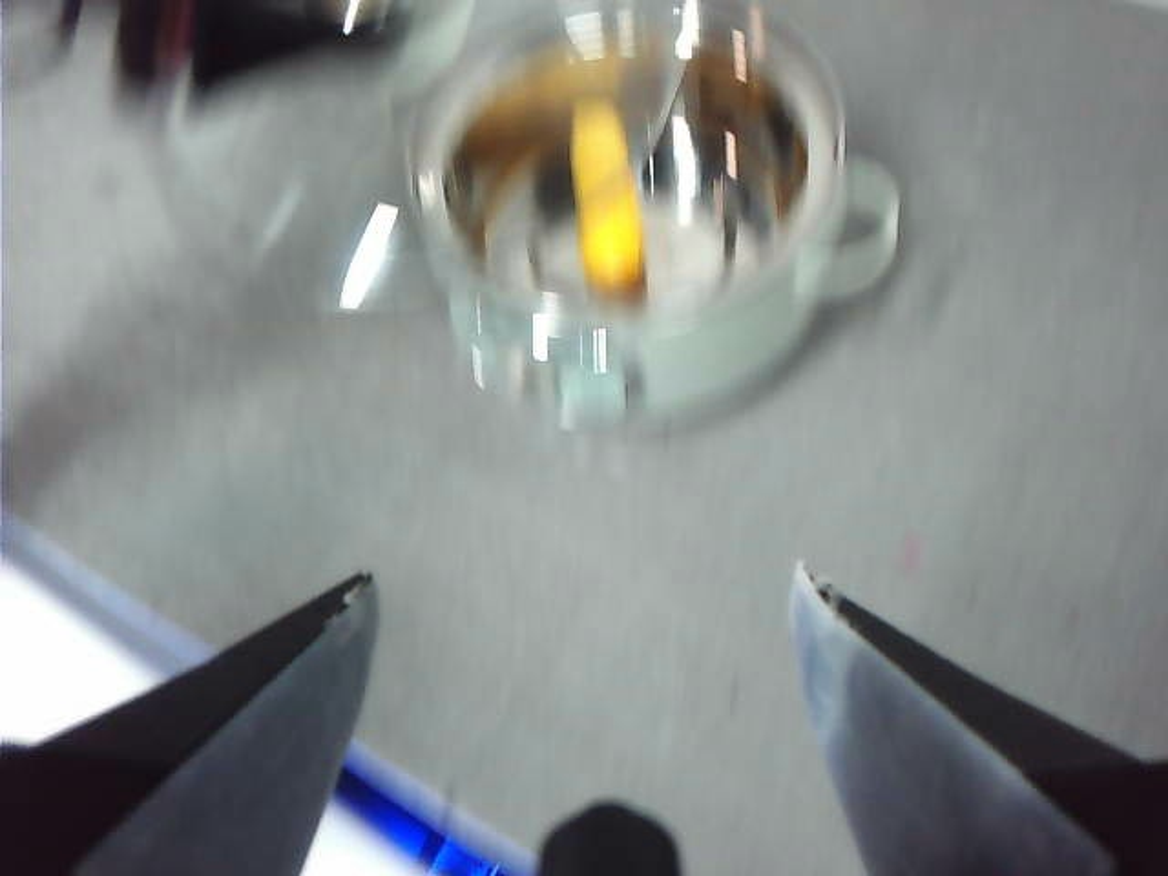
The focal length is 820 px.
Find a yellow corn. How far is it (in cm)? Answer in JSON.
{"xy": [606, 192], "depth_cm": 49.9}
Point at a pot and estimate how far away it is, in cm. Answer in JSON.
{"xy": [685, 336], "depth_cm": 41.7}
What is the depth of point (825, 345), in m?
0.54
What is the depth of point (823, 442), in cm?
50.8
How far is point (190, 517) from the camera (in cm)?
52.7
